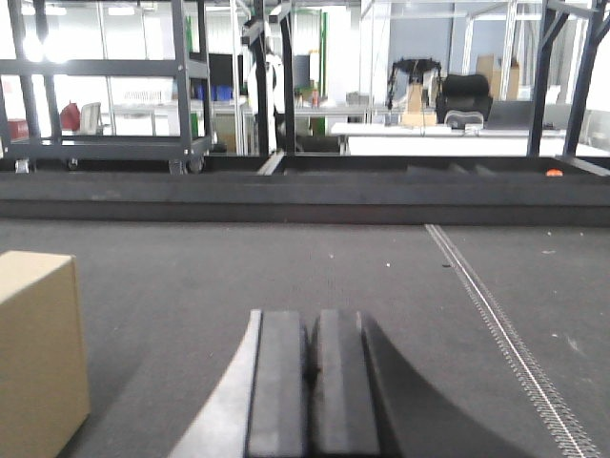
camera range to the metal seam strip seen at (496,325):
55 centimeters
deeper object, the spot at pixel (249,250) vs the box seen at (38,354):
the spot at pixel (249,250)
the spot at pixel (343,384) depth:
9 centimeters
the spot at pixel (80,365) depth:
40 centimeters
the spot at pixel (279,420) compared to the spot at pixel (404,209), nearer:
the spot at pixel (279,420)
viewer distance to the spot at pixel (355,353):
9 centimeters
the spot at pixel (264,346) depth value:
10 centimeters
